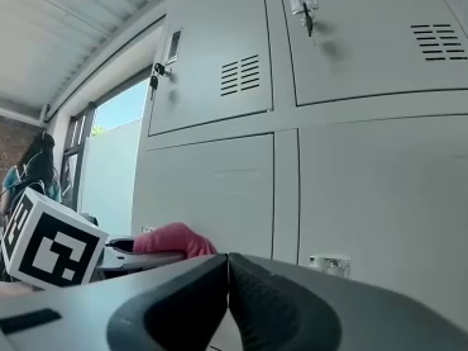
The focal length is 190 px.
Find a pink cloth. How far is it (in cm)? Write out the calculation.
Location: (173, 237)
Edges: (139, 235), (210, 242)
Size in pixels = √((210 − 139)² + (242 − 235)²) = 71 px
Physical size ≈ 9.6 cm
Distance from the camera = focal length × physical size / size in pixels = 190 × 9.6 / 71 = 25.7 cm
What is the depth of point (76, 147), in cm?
248.3
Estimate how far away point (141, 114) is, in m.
1.73
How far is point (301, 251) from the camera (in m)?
0.20
